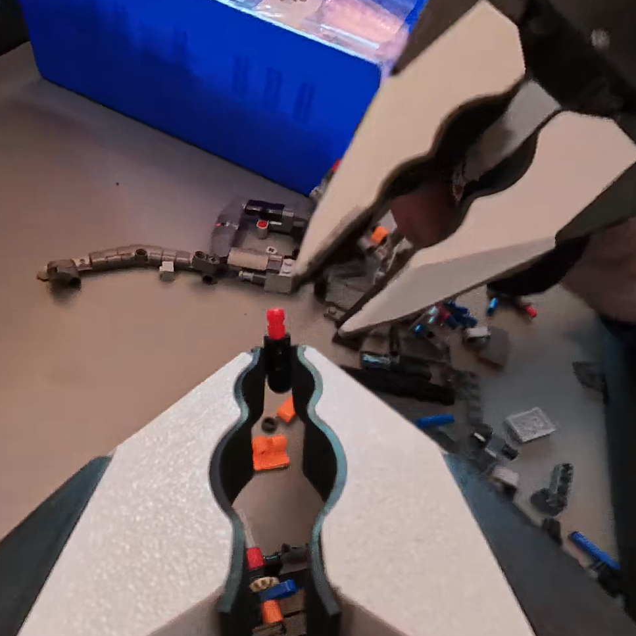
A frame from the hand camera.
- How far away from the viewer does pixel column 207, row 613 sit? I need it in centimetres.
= 6.2
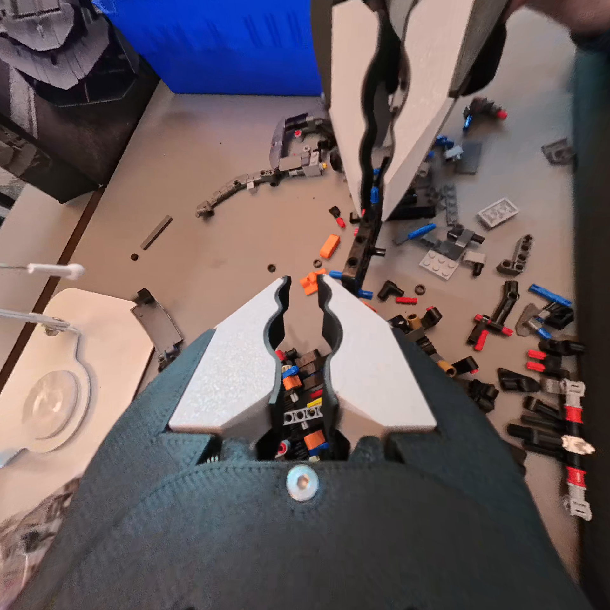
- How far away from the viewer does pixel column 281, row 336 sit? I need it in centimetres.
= 10.8
